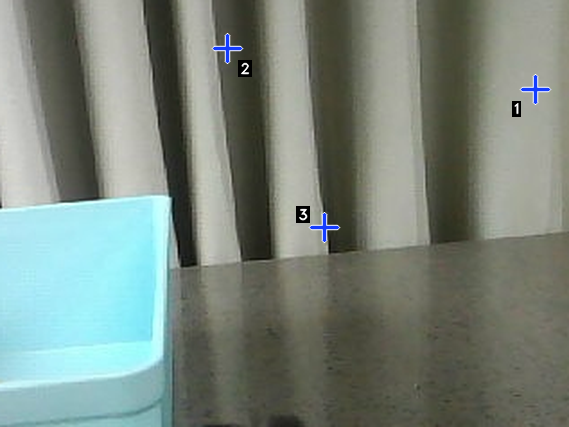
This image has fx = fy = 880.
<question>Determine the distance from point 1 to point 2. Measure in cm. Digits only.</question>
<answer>26.7</answer>
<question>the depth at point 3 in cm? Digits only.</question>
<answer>80.9</answer>
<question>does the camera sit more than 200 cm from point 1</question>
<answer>no</answer>
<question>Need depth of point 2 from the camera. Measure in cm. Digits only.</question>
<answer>76.1</answer>
